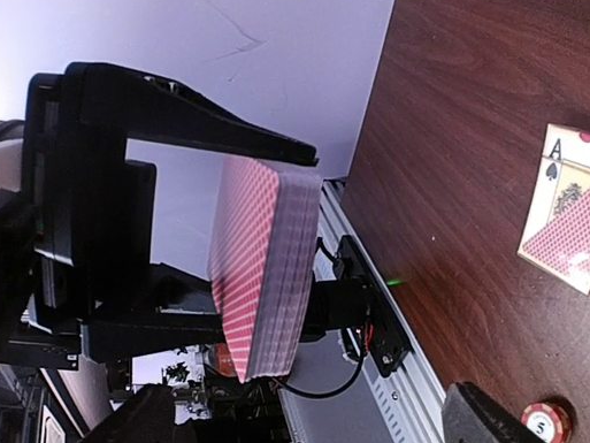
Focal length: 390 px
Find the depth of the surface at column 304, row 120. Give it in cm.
55.4 cm
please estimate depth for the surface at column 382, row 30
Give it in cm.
47.3 cm
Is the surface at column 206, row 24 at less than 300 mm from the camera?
no
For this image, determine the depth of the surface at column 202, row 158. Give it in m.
0.556 m
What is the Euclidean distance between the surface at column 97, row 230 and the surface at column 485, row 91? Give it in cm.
29.9 cm
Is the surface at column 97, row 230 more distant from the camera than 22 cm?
no
